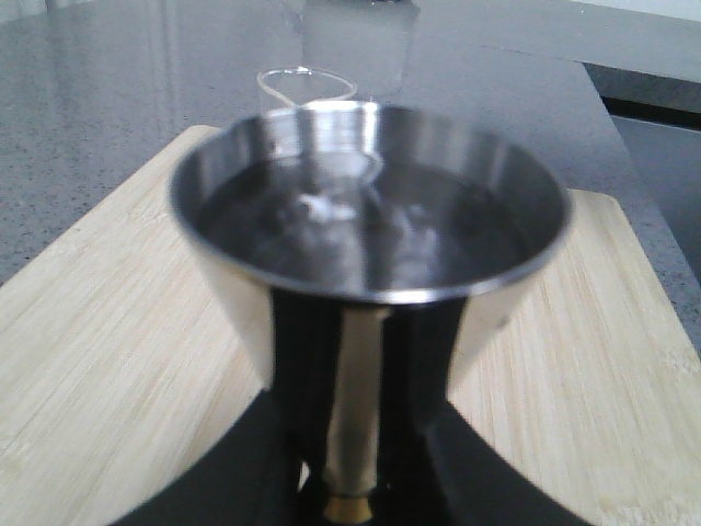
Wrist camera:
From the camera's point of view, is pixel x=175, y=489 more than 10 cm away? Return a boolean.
false
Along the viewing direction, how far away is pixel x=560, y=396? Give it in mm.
194
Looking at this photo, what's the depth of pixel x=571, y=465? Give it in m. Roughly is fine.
0.17
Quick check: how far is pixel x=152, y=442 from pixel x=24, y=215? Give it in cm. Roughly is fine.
18
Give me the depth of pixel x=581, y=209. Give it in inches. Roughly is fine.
12
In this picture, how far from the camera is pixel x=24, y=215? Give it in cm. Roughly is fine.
28
